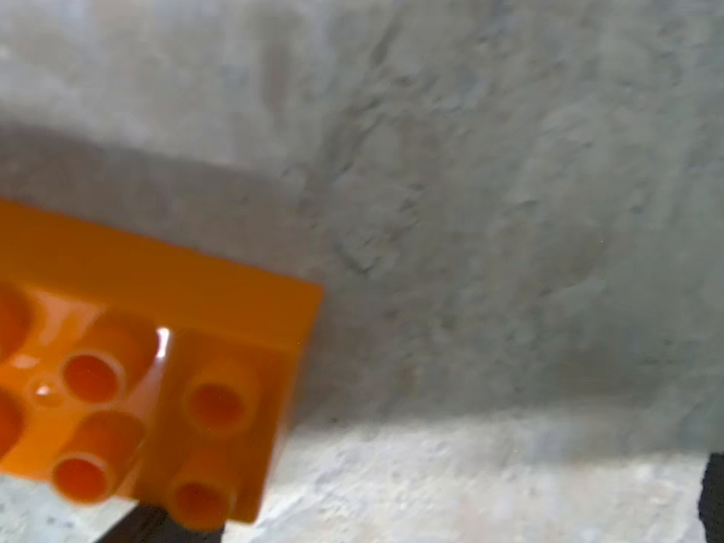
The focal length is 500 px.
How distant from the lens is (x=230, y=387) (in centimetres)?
7.7

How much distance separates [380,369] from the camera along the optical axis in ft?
0.331

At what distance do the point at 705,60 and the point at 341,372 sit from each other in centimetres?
8.2

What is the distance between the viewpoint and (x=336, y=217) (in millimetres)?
89

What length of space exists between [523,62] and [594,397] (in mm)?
63

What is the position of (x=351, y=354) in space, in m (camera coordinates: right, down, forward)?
(-0.001, 0.014, 0.100)

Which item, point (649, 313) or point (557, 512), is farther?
point (557, 512)

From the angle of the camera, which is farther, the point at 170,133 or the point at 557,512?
the point at 557,512

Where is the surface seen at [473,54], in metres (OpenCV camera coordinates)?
(0.018, -0.032, 0.074)

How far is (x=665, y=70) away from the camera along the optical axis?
0.070m

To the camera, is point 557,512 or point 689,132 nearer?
point 689,132

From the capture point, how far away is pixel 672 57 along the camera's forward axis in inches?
2.72

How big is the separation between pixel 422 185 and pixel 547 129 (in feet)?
0.074

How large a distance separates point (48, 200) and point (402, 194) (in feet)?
0.188

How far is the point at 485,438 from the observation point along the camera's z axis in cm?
10.6

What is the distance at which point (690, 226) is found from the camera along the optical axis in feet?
0.263

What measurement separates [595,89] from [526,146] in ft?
0.046

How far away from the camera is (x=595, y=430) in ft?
0.332

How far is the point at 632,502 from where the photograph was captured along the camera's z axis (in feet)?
0.357

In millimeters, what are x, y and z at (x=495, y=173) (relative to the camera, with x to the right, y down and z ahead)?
(23, -15, 82)

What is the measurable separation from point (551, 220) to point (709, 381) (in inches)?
1.85
